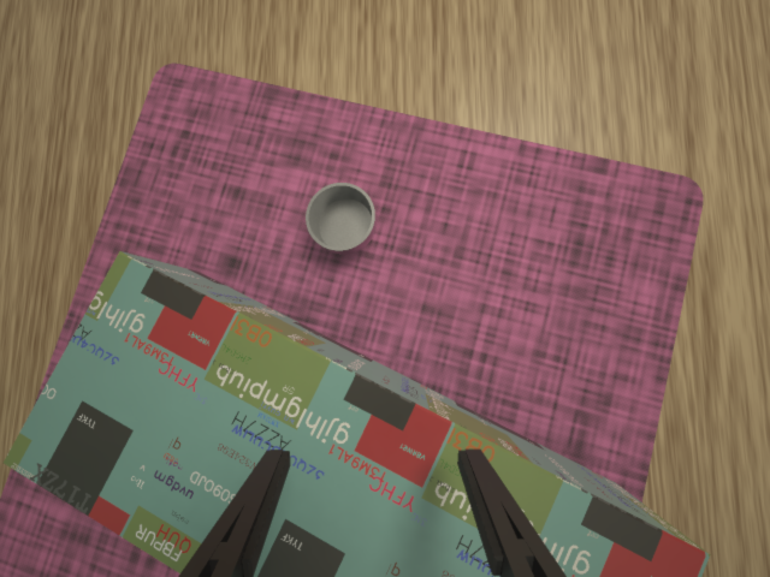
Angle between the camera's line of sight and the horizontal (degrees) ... 83
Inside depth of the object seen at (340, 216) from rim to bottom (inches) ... 0.5
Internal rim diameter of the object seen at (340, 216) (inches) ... 1.2
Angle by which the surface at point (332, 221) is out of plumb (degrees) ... 90
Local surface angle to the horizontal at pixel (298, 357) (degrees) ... 0
